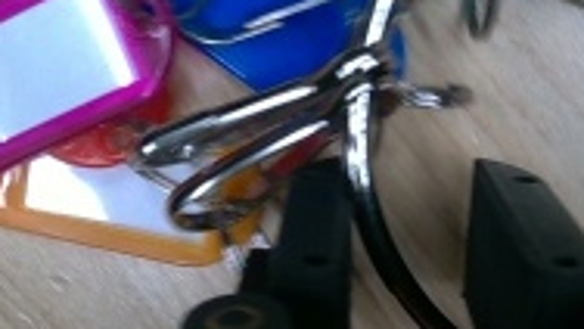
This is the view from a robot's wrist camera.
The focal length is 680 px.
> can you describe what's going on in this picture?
a bunch of colourful plastic key tags with shiny metal rings is lying on a pale wood-look surface. black gripper fingers reach in from the bottom, on either side of a large metal ring. the picture is a bit blurry.
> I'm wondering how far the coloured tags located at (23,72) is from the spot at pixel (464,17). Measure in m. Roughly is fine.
0.06 m
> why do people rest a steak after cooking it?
resting lets the juices settle back into the meat so fewer run out when you cut it.
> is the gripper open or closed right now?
it's open, with a clear gap between its two black fingers.
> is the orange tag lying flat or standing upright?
it's lying flat on the surface.
